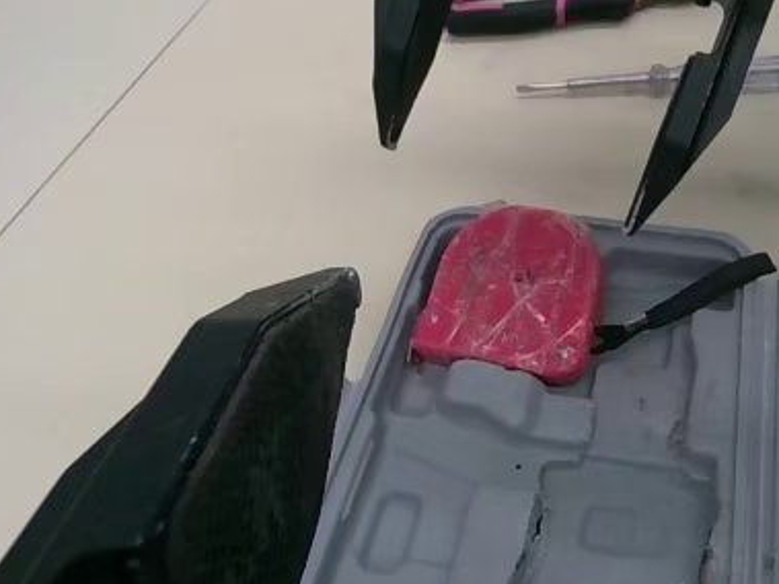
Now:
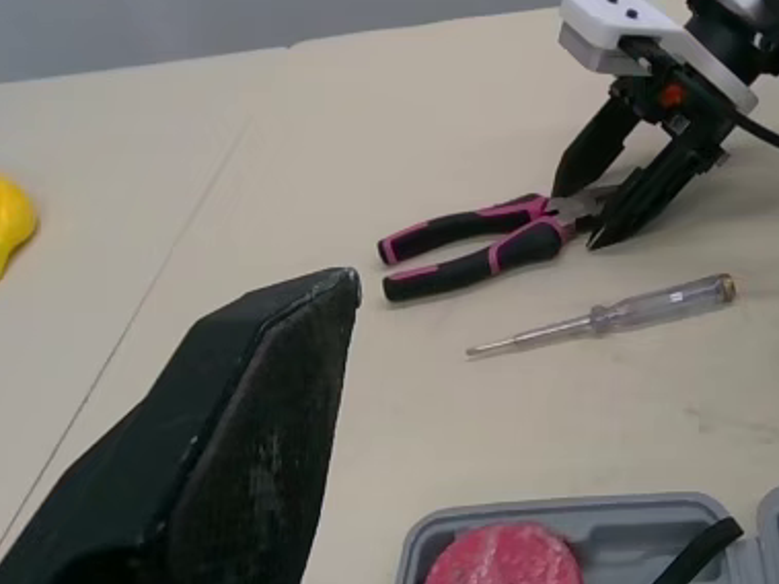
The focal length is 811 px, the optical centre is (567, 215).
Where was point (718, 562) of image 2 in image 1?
[733, 297]
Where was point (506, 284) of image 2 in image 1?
[570, 37]
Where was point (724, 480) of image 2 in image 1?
[755, 239]
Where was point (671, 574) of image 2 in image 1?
[690, 293]
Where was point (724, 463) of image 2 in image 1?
[758, 225]
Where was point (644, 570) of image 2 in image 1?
[657, 296]
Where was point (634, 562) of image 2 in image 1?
[648, 288]
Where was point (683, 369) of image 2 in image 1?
[735, 137]
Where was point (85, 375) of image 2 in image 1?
[144, 54]
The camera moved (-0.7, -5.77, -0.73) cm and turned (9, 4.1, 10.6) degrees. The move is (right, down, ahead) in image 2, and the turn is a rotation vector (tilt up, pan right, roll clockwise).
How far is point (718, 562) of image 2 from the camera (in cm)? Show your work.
In image 1: (733, 297)
Lens distortion: small
Corrected for the turn = (733, 297) rotated by (-9, -4.1, -10.6) degrees = (701, 399)
Shift in y = 399 − 562 = -163 px
Pixels from centre = 399 − 215 = 184 px
Depth = (focal length × move down − pixels from centre × move ahead) / shift = (811 × (-5.77) − 184 × (-0.73)) / (-163) = (-4679.47 − (-134.32)) / (-163) = -4545.15 / (-163) = 27.9 cm
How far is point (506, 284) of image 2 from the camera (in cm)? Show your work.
In image 1: (570, 37)
Lens distortion: small
Corrected for the turn = (570, 37) rotated by (-9, -4.1, -10.6) degrees = (492, 174)
Shift in y = 174 − 284 = -110 px
Pixels from centre = 174 − 215 = -41 px
Depth = (focal length × move down − pixels from centre × move ahead) / shift = (811 × (-5.77) − (-41) × (-0.73)) / (-110) = (-4679.47 − 29.93) / (-110) = -4709.4 / (-110) = 42.8 cm
